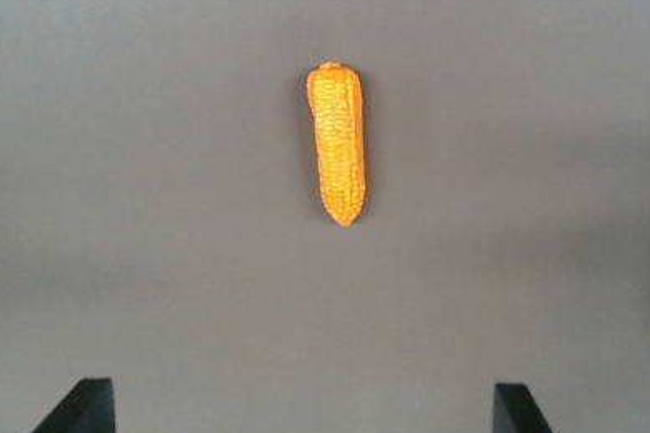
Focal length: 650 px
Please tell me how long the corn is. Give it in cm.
13.4
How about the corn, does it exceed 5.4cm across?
Nope.
